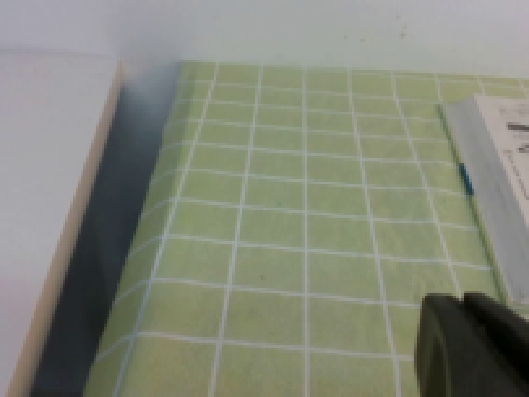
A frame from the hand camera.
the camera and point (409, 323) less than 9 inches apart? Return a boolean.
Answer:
false
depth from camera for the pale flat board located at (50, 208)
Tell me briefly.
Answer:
The pale flat board located at (50, 208) lies at roughly 14.6 inches from the camera.
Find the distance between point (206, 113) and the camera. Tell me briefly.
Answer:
The depth of point (206, 113) is 19.1 inches.
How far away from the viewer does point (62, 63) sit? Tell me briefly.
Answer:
Seen from the camera, point (62, 63) lies at a depth of 21.8 inches.
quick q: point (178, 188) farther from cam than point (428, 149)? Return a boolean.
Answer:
false
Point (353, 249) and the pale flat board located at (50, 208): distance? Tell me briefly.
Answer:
As the crow flies, point (353, 249) to the pale flat board located at (50, 208) is 8.8 inches.
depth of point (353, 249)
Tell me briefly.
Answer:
Measured from the camera, point (353, 249) is 13.8 inches away.
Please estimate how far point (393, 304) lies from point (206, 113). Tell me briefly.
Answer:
A string stretched from point (393, 304) to point (206, 113) would measure 10.4 inches.
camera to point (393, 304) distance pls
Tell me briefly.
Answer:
From the lens, point (393, 304) is about 12.4 inches away.
